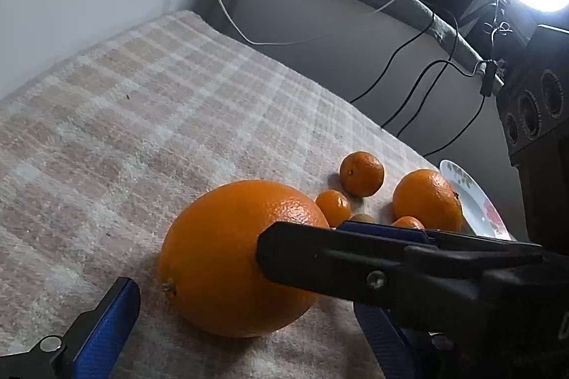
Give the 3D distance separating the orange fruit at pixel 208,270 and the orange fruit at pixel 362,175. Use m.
0.179
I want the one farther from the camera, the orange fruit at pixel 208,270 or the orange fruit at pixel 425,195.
orange fruit at pixel 425,195
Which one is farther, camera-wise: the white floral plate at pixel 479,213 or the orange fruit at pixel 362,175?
white floral plate
